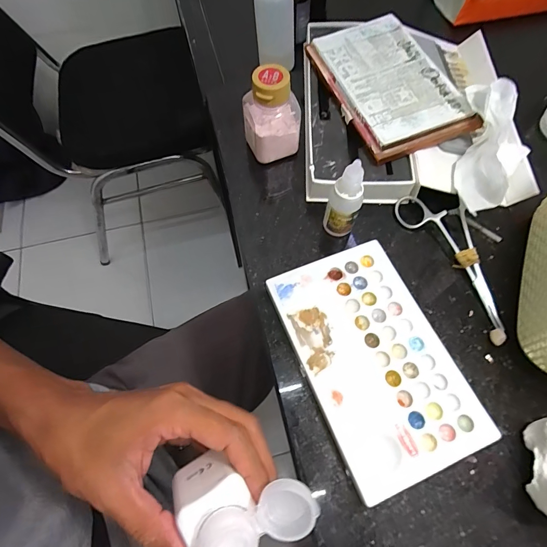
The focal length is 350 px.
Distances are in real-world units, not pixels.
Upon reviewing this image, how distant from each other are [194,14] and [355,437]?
701 mm

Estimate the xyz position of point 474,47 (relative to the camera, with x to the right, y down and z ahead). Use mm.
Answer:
(212, -239, 367)

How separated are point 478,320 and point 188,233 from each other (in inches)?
41.47

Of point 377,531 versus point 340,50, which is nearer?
point 377,531

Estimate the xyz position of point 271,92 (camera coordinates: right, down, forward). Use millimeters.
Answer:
(-1, -135, 259)

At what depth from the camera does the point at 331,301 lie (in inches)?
9.93

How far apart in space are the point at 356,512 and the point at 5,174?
1418 millimetres

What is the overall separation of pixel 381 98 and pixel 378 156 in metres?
0.06

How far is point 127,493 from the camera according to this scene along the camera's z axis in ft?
0.64

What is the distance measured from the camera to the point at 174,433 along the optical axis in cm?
20.1

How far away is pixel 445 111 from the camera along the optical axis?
0.28 metres

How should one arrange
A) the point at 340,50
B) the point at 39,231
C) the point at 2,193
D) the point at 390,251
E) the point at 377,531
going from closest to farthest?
the point at 377,531, the point at 390,251, the point at 340,50, the point at 2,193, the point at 39,231

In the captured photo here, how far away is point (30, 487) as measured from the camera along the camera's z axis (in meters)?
0.29

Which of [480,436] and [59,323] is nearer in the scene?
[480,436]

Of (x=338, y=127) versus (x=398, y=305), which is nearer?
(x=398, y=305)

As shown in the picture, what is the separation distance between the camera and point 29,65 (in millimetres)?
985

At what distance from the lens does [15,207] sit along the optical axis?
50.56 inches

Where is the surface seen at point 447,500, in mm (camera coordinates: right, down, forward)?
(105, 137, 209)

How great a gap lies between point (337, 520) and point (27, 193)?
1.44 m

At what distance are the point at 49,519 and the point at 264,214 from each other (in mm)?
278

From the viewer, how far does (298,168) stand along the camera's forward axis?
1.033 feet

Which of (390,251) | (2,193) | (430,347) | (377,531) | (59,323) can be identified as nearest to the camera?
(377,531)

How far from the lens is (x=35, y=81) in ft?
3.38
